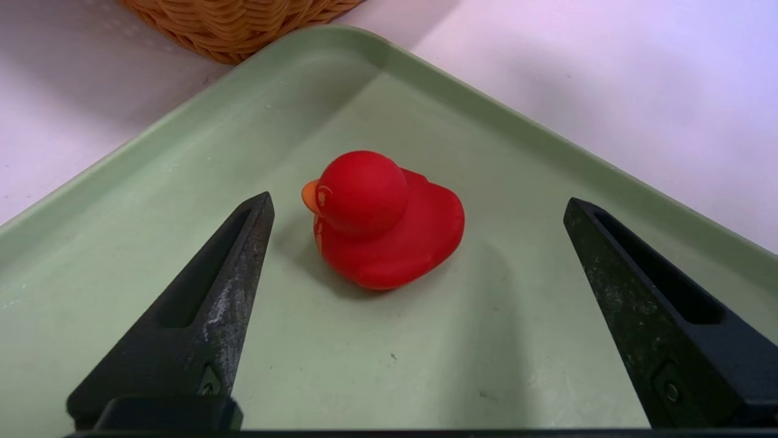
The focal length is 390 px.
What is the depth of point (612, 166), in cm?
16.9
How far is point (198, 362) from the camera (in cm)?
7.0
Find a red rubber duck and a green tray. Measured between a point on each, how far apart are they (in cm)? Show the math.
Red rubber duck: pixel (390, 216), depth ≈ 11.5 cm
Green tray: pixel (476, 350), depth ≈ 13.2 cm
Difference across the image ≈ 5.3 cm
Depth difference = 13.2 - 11.5 = 1.7 cm
Total distance = √(difference across the image² + depth difference²) = √(5.3² + 1.7²) = 5.6 cm
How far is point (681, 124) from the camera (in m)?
0.205
